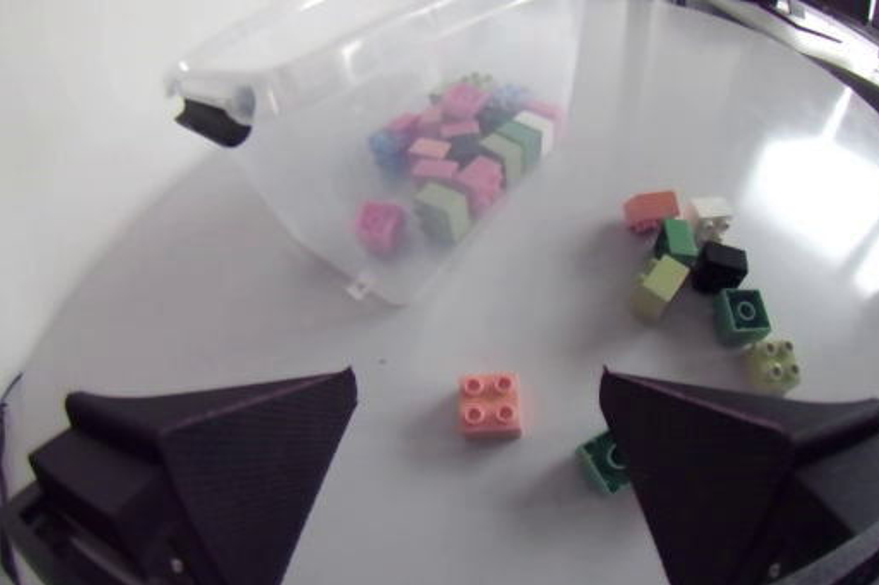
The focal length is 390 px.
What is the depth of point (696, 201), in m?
0.246
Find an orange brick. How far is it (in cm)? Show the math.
Position in the image: (490, 407)
Endpoints: (489, 374), (489, 438)
Size in the image = 438 - 374 = 64 px
Physical size: about 3.3 cm
Depth = focal length * physical size / size in the image = 390 * 3.3 / 64 = 20.1 cm
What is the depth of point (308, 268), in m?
0.285
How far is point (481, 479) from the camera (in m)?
0.188
